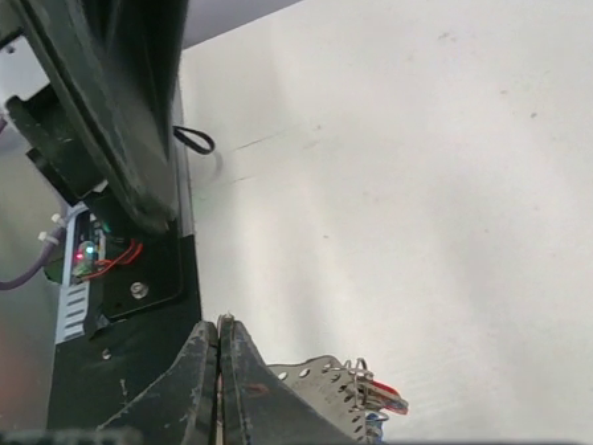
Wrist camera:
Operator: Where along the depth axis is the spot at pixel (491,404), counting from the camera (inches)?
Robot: 12 in
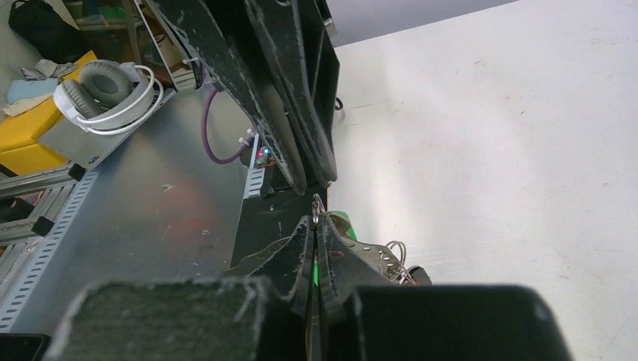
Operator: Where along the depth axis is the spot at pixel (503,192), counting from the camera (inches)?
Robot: 14 in
